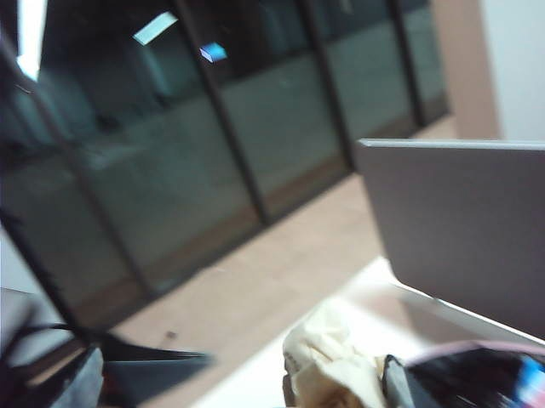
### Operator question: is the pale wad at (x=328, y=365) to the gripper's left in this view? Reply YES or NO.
NO

